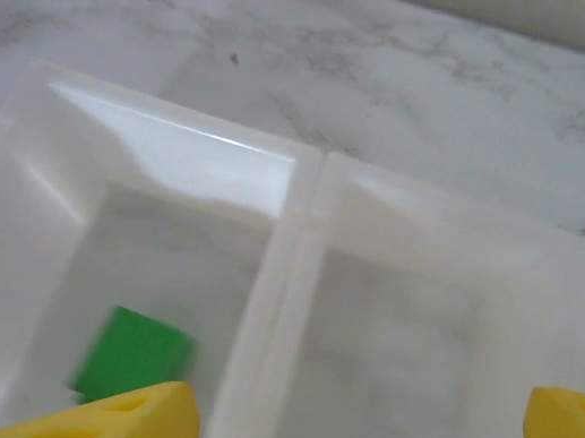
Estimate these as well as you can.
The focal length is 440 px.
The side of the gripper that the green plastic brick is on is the left.
